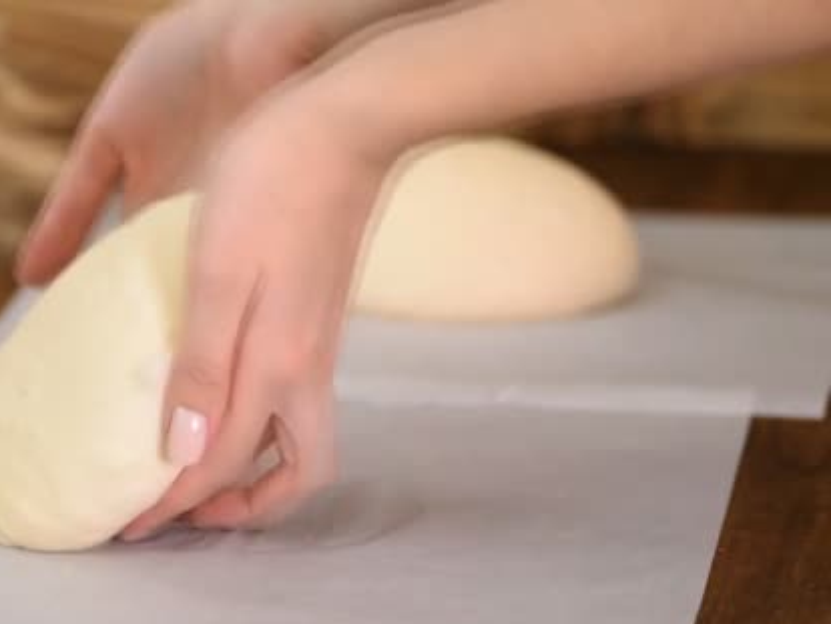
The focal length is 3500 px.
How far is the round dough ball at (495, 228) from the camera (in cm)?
170.2
